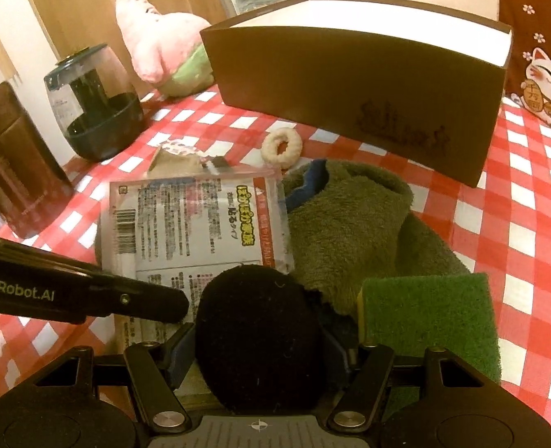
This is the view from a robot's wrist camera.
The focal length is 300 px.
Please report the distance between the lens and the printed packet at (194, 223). 17.3 centimeters
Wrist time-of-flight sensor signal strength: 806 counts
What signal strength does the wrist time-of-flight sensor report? 806 counts
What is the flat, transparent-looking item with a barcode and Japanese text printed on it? A printed packet
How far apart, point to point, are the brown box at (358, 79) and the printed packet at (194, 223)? 19.2 centimeters
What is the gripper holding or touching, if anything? A round, dark, fuzzy ball
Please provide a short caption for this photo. Robot gripper above a cluttered checkered tablecloth
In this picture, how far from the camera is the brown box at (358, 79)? 24.6 centimeters
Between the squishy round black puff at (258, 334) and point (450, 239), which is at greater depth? point (450, 239)
